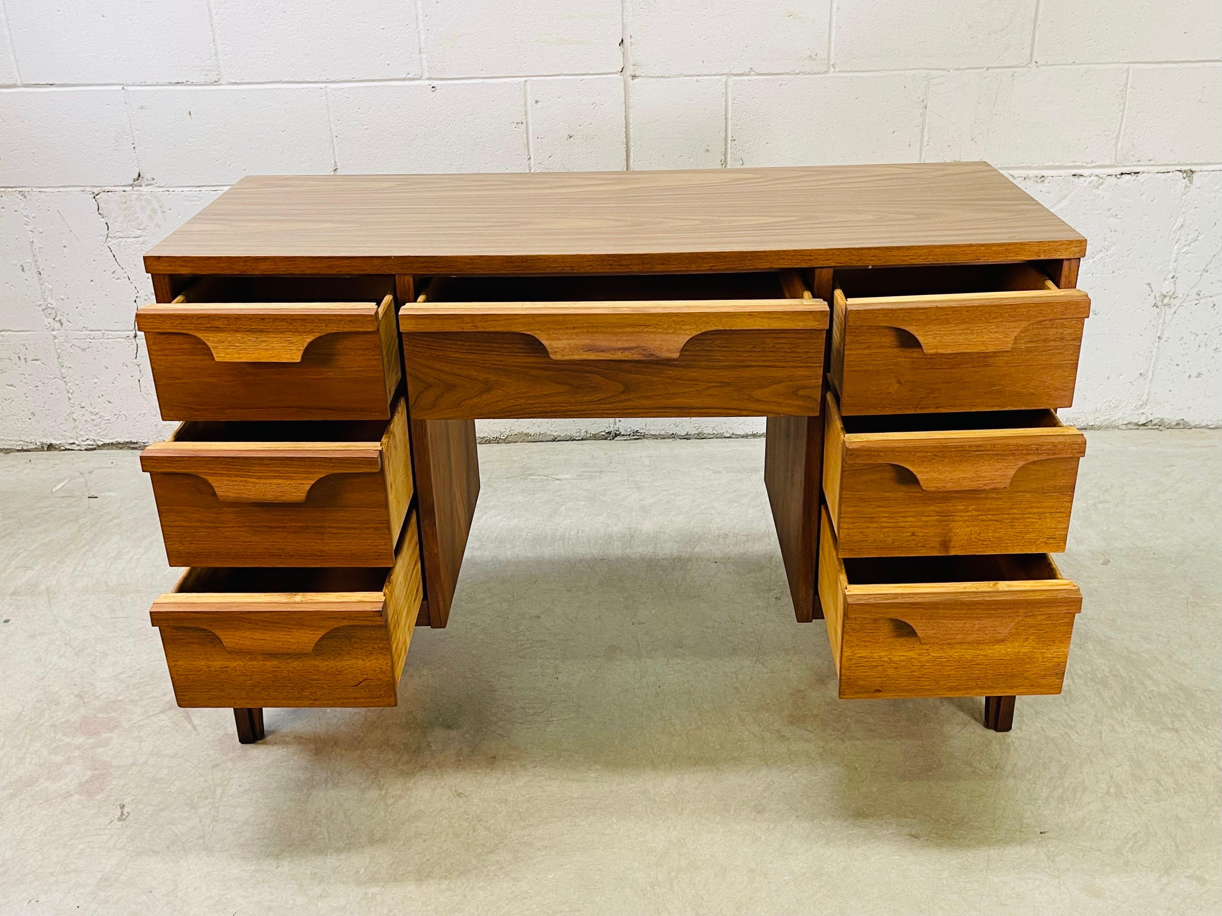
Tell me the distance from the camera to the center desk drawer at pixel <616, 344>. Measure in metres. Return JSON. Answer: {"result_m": 2.06}
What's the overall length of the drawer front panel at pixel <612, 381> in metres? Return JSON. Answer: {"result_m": 0.52}
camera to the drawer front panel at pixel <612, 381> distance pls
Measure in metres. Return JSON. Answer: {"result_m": 2.10}
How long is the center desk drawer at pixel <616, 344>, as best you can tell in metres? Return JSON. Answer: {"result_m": 0.53}
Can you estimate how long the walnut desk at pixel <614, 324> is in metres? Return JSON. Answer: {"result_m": 1.16}
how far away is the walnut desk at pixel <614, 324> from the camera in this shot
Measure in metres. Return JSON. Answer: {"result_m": 2.05}
